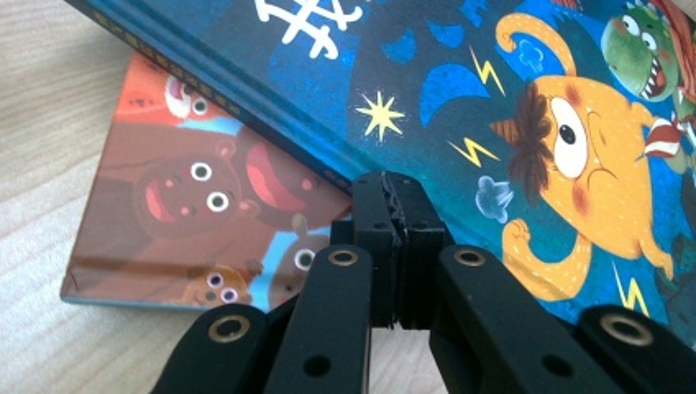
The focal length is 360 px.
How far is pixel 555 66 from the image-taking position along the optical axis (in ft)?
0.509

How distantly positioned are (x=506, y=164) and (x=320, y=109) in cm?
7.2

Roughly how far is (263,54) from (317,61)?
0.050 feet

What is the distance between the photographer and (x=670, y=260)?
14.4cm

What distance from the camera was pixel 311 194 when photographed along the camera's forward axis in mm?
109

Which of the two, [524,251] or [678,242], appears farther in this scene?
[678,242]

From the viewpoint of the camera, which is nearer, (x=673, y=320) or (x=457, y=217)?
(x=457, y=217)

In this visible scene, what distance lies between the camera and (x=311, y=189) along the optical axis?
4.32 inches

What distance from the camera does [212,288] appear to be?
93mm

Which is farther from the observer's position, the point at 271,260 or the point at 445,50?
the point at 445,50

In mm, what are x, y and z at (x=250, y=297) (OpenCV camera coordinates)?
(-26, 27, 95)

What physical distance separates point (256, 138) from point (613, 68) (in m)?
0.173

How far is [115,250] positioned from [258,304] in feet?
0.124

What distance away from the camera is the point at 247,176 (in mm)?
104

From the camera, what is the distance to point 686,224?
0.154 m

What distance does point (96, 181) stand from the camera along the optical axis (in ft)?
0.299

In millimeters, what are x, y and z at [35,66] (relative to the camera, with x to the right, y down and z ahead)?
(-100, -42, 113)

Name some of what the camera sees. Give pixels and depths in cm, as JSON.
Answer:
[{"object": "brown-covered book", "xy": [197, 222], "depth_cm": 9.6}]
